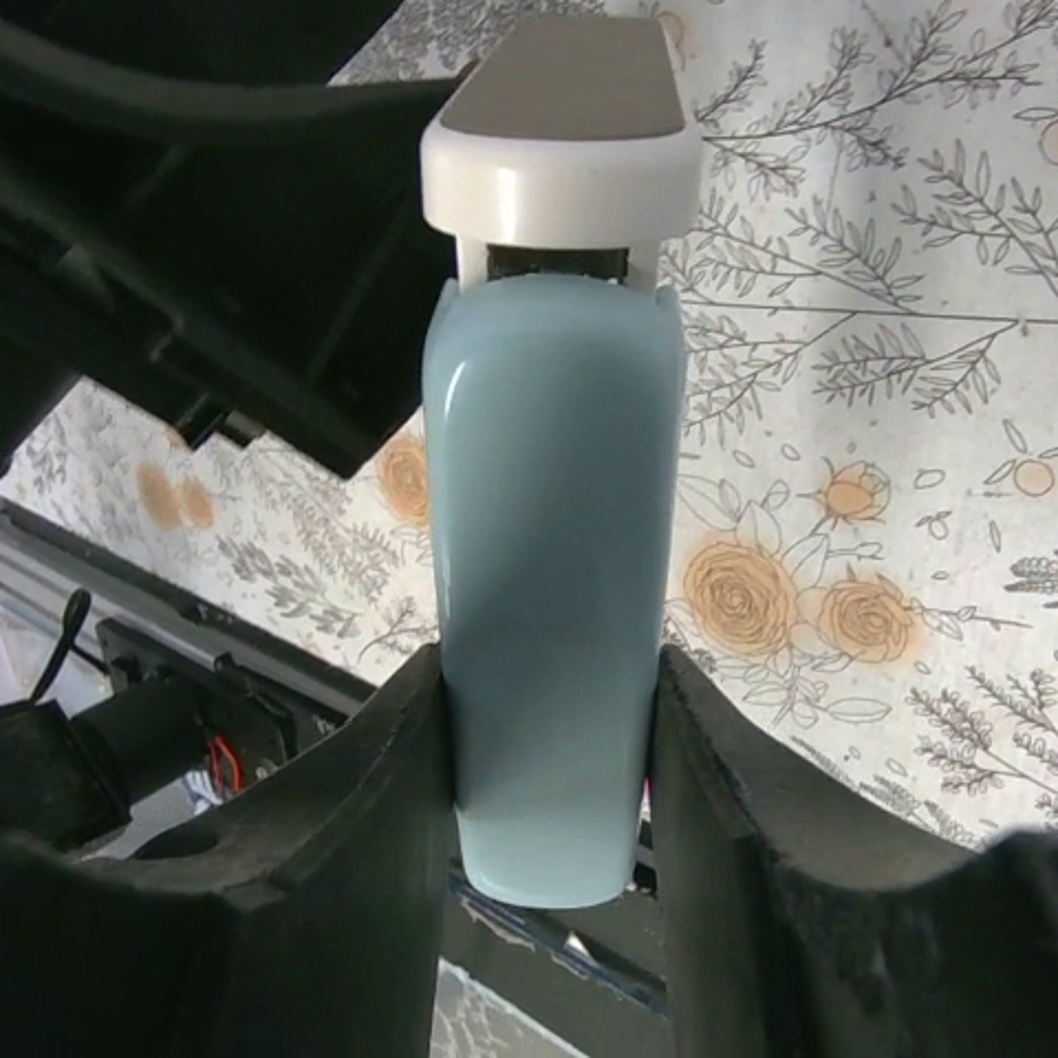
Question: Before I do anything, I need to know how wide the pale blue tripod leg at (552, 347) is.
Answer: Approximately 1.1 in.

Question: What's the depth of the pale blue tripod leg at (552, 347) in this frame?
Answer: Maybe 3.9 in.

